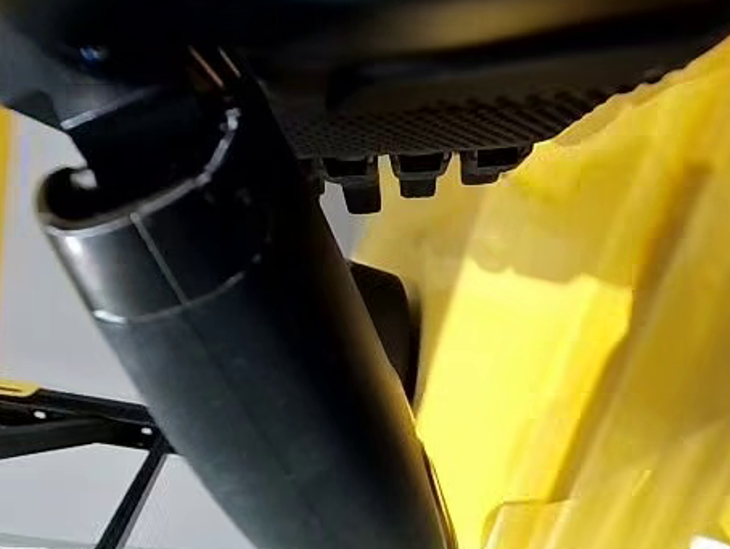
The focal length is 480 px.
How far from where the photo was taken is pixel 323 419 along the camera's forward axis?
2.39 inches

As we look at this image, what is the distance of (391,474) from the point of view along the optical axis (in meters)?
0.07

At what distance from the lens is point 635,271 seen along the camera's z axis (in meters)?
0.10

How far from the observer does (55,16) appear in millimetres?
47

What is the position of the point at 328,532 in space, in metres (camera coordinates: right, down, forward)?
(-0.005, 0.036, 0.066)

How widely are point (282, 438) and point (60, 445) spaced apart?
69.0cm

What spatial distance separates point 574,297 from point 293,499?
7.7cm

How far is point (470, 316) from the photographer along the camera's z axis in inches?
6.61

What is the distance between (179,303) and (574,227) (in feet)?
0.31

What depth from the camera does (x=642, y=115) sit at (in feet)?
0.34

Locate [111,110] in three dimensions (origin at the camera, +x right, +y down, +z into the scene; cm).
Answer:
(-2.5, -1.6, 5.1)

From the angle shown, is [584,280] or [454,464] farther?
[454,464]

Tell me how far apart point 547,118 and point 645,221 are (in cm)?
4.7

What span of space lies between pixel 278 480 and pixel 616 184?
0.09 metres

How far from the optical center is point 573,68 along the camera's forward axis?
5.4 cm

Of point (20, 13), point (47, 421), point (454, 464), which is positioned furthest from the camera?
point (47, 421)

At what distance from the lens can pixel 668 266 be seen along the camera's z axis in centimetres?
9.7

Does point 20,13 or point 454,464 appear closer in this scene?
point 20,13

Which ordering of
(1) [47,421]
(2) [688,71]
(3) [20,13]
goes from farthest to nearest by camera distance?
(1) [47,421], (2) [688,71], (3) [20,13]

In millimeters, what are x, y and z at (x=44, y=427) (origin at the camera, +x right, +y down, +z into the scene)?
(-394, 188, 592)

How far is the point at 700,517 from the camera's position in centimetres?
11.1

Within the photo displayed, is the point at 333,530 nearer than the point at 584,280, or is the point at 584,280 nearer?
the point at 333,530
